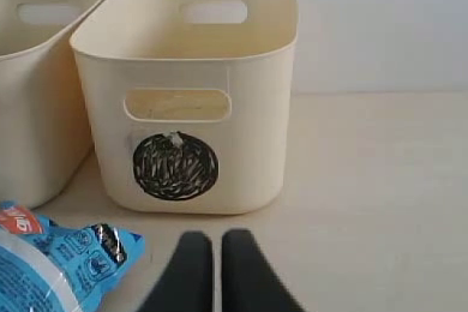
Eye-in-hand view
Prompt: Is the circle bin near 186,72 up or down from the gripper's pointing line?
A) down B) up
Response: A)

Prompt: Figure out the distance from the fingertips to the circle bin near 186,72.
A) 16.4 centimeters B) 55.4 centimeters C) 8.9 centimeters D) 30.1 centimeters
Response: D)

